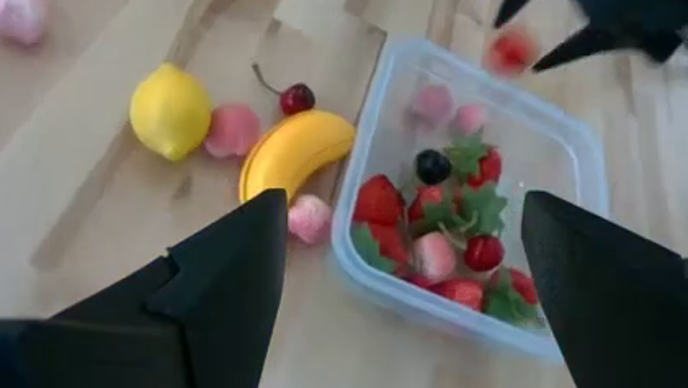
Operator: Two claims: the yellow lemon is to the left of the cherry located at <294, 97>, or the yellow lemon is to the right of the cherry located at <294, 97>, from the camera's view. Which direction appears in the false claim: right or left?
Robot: Right
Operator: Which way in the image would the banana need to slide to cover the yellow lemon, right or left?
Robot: Left
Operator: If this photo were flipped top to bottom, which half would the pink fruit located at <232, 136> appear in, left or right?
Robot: Left
